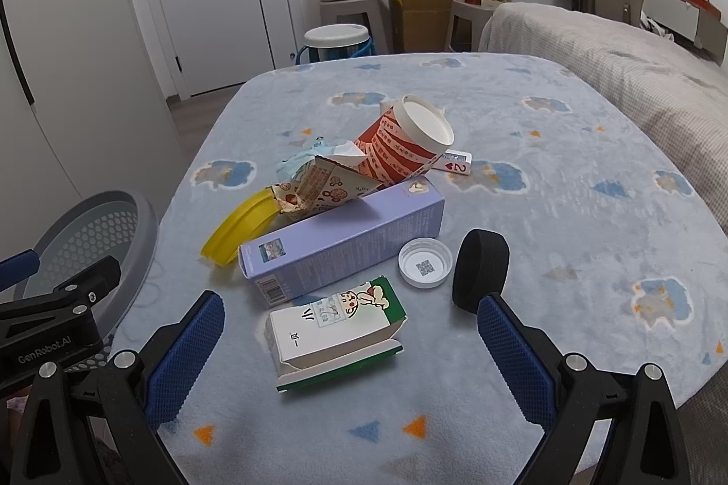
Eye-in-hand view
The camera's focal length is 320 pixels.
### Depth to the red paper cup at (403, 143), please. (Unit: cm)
About 22.4 centimetres from the camera.

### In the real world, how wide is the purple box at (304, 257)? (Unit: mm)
It's about 50 millimetres across.

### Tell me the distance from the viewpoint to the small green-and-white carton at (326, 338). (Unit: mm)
The small green-and-white carton at (326, 338) sits about 173 millimetres away.

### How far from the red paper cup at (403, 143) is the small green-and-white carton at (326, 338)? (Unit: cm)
I get 14.3 centimetres.

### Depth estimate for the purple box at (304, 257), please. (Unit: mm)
The purple box at (304, 257) sits about 201 millimetres away.

